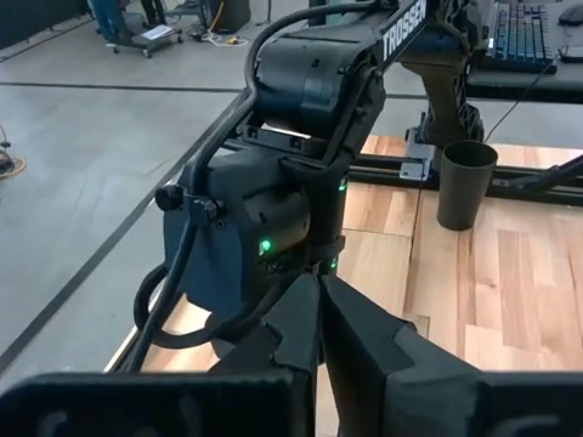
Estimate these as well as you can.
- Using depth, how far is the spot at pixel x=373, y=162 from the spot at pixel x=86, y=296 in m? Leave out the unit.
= 1.53
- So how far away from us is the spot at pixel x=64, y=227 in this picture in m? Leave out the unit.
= 2.16
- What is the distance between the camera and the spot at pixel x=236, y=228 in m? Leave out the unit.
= 0.19
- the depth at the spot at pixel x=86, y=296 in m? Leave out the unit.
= 1.76
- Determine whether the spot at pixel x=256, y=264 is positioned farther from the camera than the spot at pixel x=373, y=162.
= No
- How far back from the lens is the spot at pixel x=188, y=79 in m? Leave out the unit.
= 3.58
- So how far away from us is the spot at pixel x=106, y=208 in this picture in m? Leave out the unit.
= 2.26
